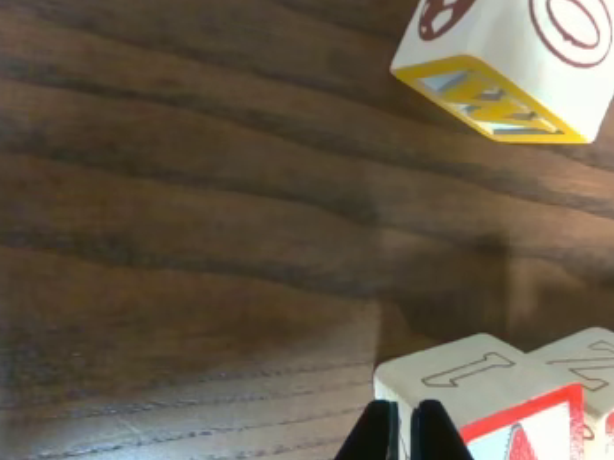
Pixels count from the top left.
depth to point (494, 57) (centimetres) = 8.5
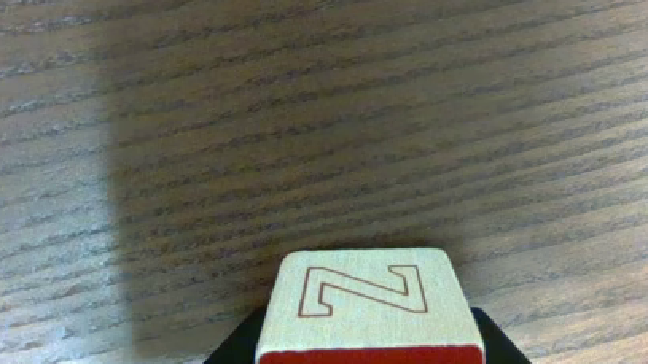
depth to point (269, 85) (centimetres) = 8.6
